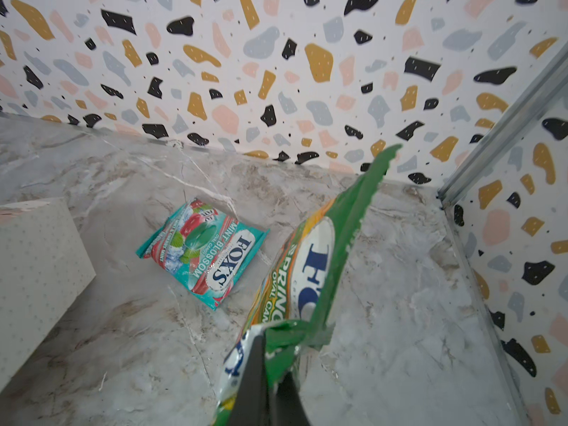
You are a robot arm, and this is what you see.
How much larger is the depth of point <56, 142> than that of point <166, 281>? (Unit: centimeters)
13.1cm
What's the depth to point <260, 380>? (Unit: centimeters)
6.9cm
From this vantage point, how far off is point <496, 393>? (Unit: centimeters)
31.9cm
